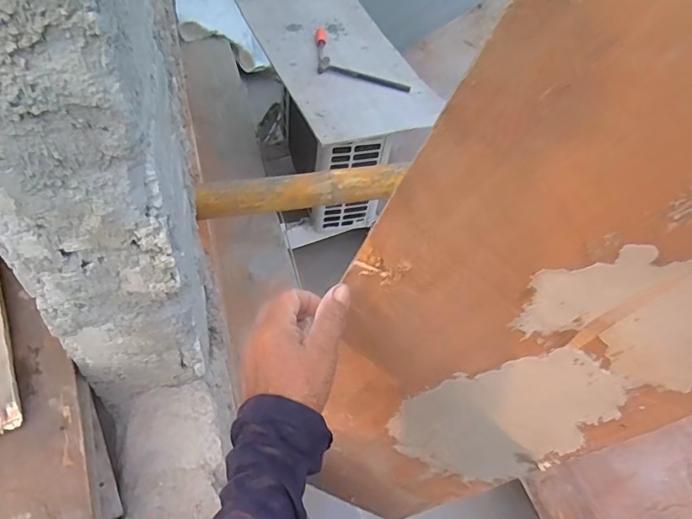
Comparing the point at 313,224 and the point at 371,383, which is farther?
the point at 313,224

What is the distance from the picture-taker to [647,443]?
52.20 inches

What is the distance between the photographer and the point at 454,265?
415mm

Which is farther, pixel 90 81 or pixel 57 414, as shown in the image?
pixel 57 414

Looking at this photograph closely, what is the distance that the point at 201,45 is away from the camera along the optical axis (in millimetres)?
2519

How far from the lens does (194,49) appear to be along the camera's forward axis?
98.96 inches

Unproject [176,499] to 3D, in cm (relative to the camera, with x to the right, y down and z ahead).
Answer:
(-22.0, 31.1, 61.8)

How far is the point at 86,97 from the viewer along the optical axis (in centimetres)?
32.7

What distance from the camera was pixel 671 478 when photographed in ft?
4.246

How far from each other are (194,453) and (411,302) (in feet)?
1.282

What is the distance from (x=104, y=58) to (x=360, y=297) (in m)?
0.306

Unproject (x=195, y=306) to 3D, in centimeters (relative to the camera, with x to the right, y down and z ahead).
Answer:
(-19.6, 6.1, 62.5)

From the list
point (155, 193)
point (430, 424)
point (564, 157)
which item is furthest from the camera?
point (430, 424)

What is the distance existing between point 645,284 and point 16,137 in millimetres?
477

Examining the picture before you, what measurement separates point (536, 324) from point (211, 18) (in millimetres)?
2677

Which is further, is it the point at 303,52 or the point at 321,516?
the point at 303,52

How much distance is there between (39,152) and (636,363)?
1.719 feet

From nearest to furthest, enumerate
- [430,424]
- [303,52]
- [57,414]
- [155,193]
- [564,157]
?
[564,157] → [155,193] → [57,414] → [430,424] → [303,52]

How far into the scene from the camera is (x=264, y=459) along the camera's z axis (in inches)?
13.21

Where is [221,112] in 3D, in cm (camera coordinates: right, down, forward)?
(-58.5, -68.9, 224.5)

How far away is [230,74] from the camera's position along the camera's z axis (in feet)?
7.902

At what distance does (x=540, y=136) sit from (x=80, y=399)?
0.588m

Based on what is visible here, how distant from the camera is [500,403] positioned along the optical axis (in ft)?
1.826
